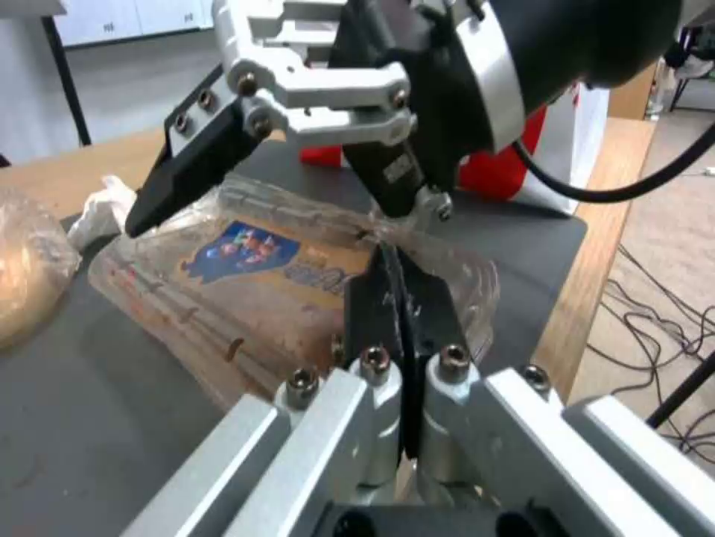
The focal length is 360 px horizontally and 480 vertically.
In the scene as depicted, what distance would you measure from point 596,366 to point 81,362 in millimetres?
1396

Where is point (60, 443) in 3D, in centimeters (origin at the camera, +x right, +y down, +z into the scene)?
(-13.3, 5.9, 16.1)

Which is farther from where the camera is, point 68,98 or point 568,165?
point 68,98

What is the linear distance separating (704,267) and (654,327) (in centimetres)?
51.8

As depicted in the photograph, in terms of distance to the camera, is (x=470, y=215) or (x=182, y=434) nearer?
(x=182, y=434)

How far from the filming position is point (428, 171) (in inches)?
5.64

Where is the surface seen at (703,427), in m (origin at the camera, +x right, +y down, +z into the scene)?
(0.980, 0.333, 1.012)

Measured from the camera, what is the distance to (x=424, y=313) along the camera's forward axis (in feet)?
0.374

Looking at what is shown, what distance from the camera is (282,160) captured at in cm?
43.6

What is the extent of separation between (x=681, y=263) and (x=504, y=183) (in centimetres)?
184.5

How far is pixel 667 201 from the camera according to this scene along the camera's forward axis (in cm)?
203.8

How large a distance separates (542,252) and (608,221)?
7.4 cm

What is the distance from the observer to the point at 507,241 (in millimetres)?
273

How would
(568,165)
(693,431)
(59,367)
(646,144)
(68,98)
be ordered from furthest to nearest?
(68,98) → (693,431) → (646,144) → (568,165) → (59,367)

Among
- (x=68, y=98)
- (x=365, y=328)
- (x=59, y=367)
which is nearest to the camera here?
(x=365, y=328)

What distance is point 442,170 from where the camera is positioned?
0.463 ft

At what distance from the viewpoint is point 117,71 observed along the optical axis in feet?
7.852

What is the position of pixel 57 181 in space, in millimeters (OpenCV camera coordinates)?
(-357, -79, 428)

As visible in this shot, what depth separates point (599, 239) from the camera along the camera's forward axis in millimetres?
264

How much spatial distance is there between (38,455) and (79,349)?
0.058 meters

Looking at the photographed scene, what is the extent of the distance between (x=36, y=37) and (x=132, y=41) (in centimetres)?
47.9

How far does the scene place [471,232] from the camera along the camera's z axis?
285mm

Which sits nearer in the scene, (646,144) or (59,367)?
(59,367)
